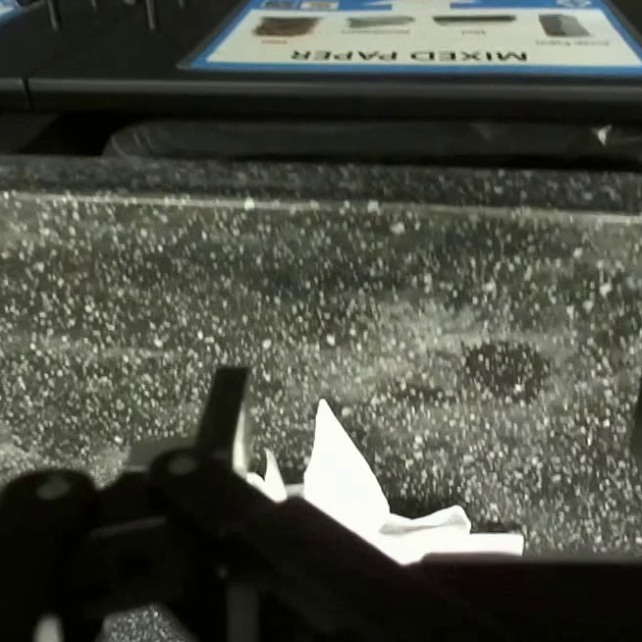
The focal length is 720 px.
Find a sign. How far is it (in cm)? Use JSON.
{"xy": [490, 31], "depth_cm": 50.0}
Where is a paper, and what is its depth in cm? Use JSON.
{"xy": [342, 491], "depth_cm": 32.4}
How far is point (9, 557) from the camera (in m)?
0.092
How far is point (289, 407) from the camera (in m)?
0.319
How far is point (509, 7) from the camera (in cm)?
55.4
